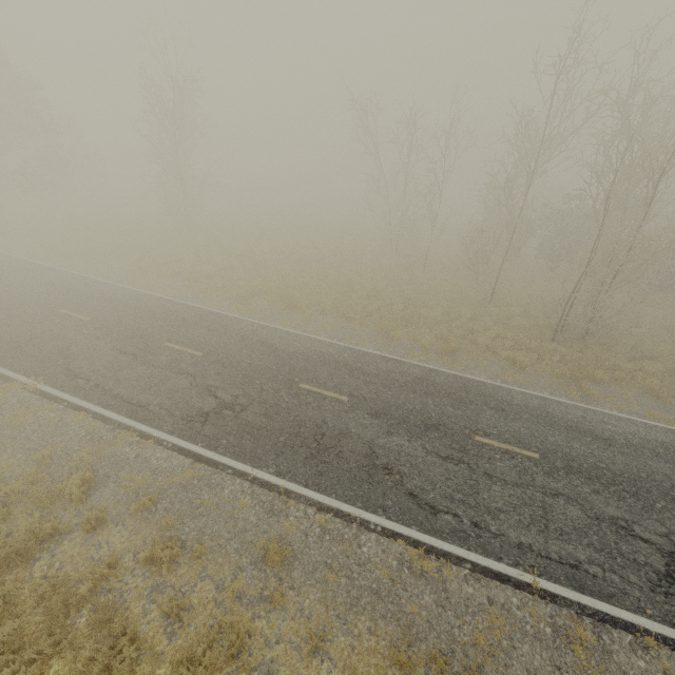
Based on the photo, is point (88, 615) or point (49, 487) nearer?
point (88, 615)

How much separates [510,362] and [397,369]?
5.51m

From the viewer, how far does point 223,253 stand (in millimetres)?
25031

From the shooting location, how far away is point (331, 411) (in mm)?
10672

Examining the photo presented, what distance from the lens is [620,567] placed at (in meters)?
7.25

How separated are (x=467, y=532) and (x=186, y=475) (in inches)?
270

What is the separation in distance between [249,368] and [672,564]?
12244 mm

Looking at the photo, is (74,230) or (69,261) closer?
(69,261)

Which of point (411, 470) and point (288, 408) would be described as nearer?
point (411, 470)

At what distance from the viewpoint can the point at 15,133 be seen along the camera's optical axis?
2716 centimetres

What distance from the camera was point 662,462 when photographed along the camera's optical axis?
10.0 m

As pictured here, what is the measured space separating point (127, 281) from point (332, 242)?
17.5m

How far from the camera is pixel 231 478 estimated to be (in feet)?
28.0

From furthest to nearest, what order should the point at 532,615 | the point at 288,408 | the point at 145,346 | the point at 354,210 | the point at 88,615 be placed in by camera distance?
the point at 354,210
the point at 145,346
the point at 288,408
the point at 532,615
the point at 88,615

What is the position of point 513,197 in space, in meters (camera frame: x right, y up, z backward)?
(9.73, 7.74, -18.70)

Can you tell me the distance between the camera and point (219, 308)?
1706 centimetres

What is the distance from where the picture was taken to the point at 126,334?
13.6 metres

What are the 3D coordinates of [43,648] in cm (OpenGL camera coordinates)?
(-467, -494, -537)

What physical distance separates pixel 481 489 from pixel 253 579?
5757mm

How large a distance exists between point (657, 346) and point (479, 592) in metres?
18.2

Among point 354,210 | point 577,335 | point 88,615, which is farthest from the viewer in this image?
point 354,210
